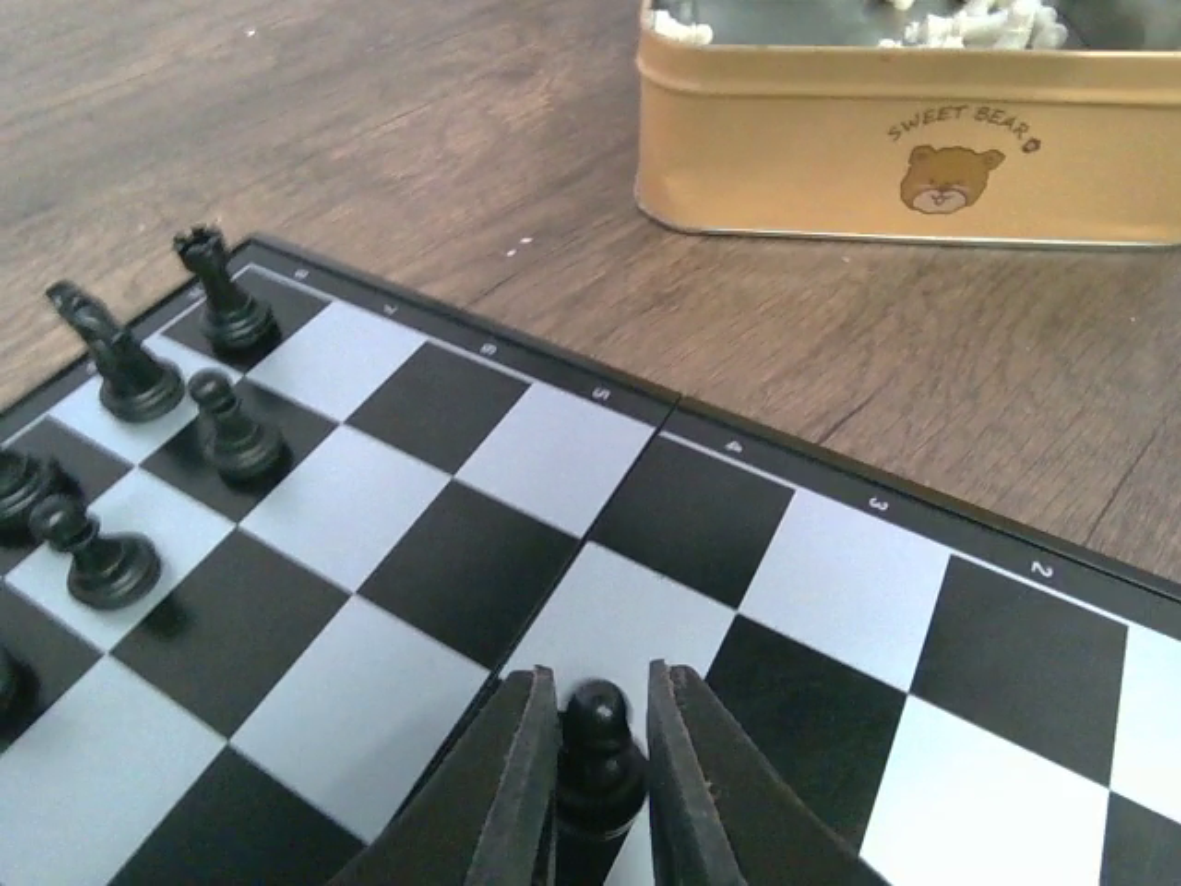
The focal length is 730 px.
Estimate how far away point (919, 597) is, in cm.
13.5
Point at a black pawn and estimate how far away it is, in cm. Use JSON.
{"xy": [117, 567], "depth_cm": 13.4}
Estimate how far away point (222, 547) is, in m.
0.144
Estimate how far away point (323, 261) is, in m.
0.201
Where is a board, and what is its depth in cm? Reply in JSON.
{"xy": [499, 506], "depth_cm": 14.9}
